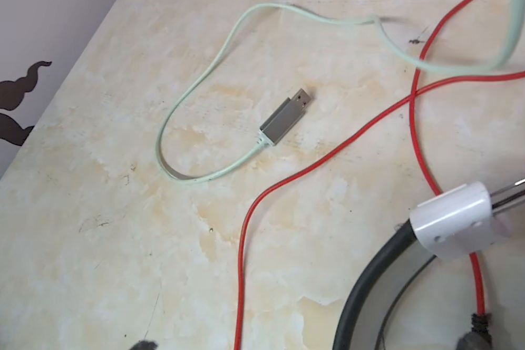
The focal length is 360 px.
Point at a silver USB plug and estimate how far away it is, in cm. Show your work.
Pixel: (290, 110)
Endpoints: (265, 137), (308, 93)
Size in pixels = sqrt((308 - 265)^2 + (137 - 93)^2) = 62 px
Real size: about 4.7 cm
Distance = focal length * real size / size in pixels = 360 * 4.7 / 62 = 27.3 cm
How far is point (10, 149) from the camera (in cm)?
58.0
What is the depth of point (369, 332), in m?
0.180
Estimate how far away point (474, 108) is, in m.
0.220
